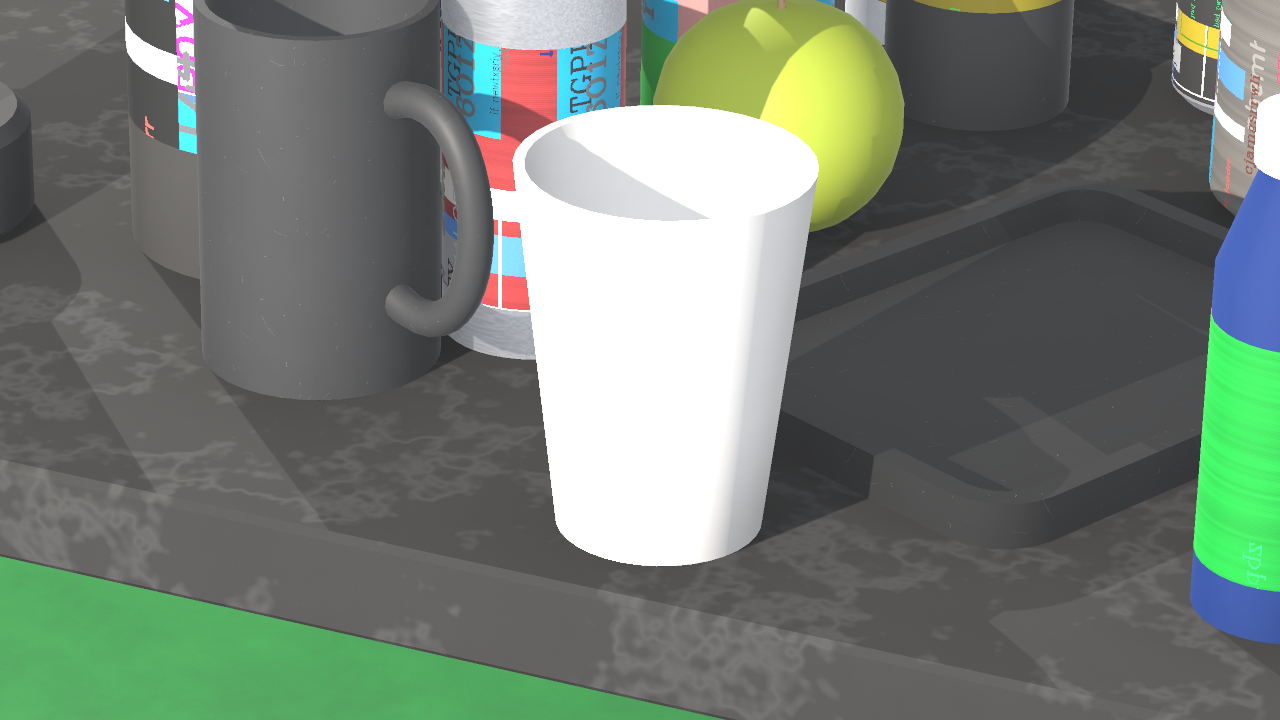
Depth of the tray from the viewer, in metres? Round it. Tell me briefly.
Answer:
Depth: 1.3 m.
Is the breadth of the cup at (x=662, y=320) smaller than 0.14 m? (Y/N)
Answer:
Y
